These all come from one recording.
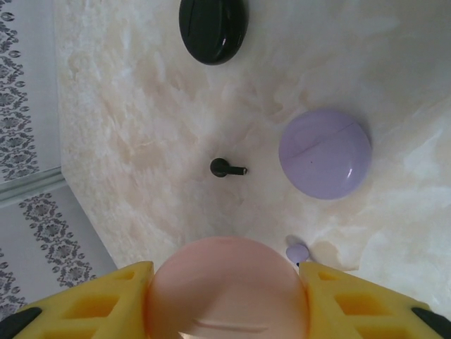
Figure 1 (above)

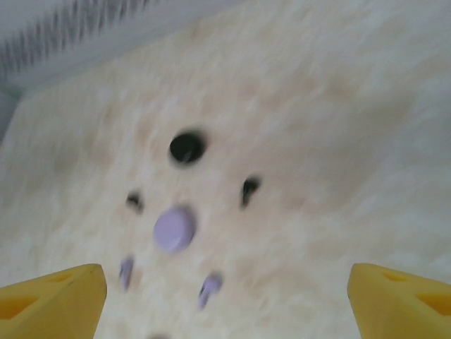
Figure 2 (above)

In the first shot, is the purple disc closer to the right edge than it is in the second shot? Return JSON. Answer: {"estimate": "yes"}
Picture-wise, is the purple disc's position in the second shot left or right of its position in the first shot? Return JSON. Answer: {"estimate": "left"}
